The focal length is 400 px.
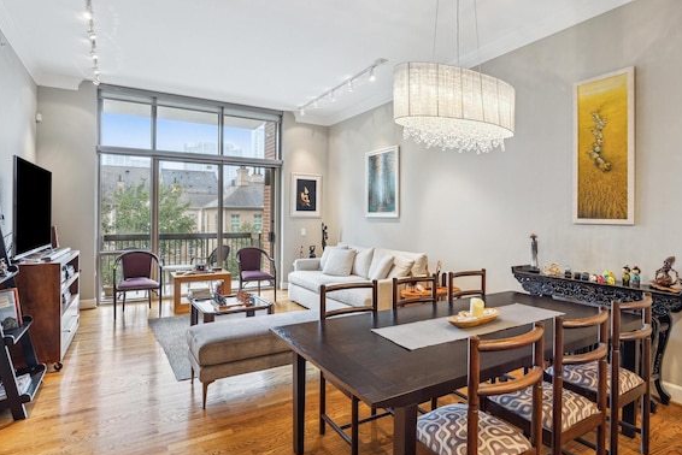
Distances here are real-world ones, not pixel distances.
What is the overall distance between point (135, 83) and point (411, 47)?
152 inches

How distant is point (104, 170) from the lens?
5784 mm

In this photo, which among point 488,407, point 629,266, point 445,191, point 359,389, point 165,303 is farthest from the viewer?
point 165,303

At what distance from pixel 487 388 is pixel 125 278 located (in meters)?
5.32

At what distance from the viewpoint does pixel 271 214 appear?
7118 mm

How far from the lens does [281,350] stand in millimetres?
3109

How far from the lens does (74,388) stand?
10.3 ft

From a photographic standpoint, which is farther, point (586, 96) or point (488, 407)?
point (586, 96)

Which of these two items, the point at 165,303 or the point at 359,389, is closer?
the point at 359,389

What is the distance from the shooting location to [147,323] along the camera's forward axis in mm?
4938

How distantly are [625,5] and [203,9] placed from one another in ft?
11.6

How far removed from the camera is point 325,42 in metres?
4.20

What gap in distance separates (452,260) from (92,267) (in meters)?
4.82

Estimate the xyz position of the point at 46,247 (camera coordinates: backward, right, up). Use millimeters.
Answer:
(-4353, -3191, -213)

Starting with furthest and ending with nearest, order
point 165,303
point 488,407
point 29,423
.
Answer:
point 165,303, point 29,423, point 488,407

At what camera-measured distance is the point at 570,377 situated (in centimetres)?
221

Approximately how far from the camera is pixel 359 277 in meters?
5.57

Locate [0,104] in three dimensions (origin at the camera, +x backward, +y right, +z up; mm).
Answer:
(-3720, -3179, 1155)

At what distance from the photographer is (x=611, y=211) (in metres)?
3.23

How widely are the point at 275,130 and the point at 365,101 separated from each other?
1794mm

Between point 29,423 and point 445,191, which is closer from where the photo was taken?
point 29,423

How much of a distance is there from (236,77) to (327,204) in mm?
2818

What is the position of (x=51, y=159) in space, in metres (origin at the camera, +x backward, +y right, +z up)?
(-5.30, -3.84, 0.90)
